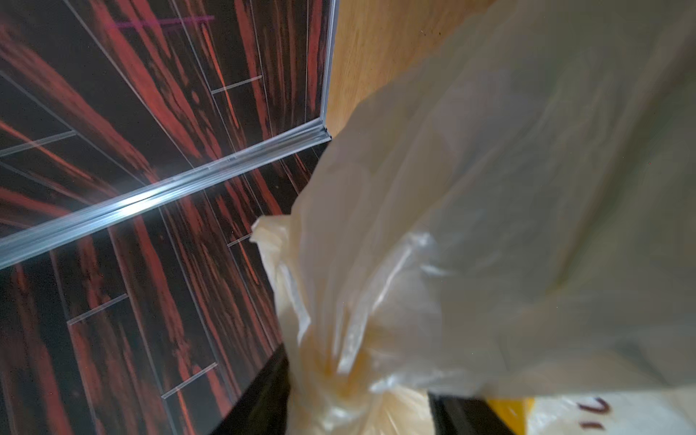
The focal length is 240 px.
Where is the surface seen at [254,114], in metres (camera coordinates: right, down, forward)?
(-0.245, -0.236, 0.608)

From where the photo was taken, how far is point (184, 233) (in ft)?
2.058

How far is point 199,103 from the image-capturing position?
1.627ft

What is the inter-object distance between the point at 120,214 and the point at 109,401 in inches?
14.84

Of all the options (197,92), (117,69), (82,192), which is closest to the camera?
(117,69)

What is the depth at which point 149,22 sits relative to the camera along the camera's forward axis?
0.347 m

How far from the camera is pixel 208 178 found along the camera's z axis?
2.197ft

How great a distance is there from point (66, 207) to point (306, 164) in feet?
1.798

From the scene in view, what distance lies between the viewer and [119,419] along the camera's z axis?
19.35 inches

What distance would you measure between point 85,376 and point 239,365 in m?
0.295

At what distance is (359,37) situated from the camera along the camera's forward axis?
0.433 metres

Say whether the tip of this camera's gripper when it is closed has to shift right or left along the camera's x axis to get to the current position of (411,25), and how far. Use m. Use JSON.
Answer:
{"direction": "right", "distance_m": 0.076}

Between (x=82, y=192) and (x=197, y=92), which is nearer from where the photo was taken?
(x=197, y=92)

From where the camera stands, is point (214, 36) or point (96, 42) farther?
point (214, 36)

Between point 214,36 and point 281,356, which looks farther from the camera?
point 214,36

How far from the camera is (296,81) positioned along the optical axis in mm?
600

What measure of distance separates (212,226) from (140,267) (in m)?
0.176

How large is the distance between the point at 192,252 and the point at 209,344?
0.212 meters

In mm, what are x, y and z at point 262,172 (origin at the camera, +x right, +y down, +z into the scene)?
(-268, -120, 726)

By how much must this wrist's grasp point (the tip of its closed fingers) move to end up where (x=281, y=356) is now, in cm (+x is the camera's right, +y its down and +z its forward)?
(-3.0, -0.4, -0.8)

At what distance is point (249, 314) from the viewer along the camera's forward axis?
601 millimetres

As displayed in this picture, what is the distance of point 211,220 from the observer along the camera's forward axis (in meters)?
0.651

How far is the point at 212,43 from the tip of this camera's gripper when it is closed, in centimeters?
52.2

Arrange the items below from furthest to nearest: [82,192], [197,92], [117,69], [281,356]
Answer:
[82,192], [197,92], [117,69], [281,356]

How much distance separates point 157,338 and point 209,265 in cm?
17.4

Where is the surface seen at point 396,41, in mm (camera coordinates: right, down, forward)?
(66, -244, 366)

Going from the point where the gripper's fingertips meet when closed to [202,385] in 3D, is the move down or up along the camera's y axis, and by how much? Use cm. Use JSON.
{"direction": "down", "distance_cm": 30.0}
